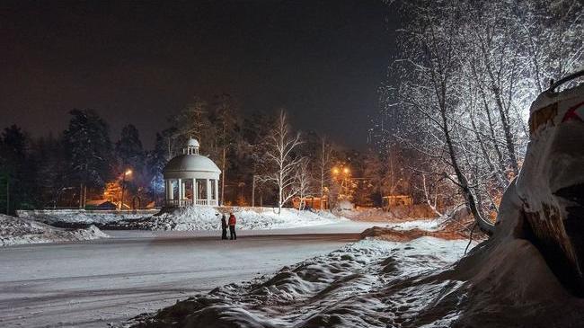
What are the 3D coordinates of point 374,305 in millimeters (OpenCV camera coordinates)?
(1227, 2106, 6754)

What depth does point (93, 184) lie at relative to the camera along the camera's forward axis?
78000 mm

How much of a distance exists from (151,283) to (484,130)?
1174 cm

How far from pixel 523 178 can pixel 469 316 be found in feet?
6.70

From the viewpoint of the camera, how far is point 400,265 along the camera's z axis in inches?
412

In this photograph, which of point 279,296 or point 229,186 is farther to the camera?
point 229,186

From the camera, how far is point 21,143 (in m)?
66.8

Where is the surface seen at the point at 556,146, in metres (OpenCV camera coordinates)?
(2.74, -0.19, 4.68)

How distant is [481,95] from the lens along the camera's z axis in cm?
1380

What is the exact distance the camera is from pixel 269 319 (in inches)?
248

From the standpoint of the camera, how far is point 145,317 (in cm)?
708

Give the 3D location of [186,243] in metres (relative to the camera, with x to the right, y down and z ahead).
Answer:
(-5.43, 4.07, 23.27)

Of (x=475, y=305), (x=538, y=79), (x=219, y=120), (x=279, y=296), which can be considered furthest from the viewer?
(x=219, y=120)

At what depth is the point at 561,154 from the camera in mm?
4547

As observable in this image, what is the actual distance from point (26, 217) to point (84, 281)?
4364 centimetres

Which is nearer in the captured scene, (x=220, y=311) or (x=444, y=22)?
(x=220, y=311)

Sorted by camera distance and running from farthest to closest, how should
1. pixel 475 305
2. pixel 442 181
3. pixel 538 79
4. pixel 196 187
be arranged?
pixel 196 187
pixel 442 181
pixel 538 79
pixel 475 305

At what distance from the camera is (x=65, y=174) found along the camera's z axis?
2980 inches

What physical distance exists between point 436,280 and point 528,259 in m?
2.33

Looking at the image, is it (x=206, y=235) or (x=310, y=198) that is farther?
(x=310, y=198)

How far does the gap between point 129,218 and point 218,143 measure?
25.1 meters

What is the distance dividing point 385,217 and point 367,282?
167 feet

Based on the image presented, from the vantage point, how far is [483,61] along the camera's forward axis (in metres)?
13.0
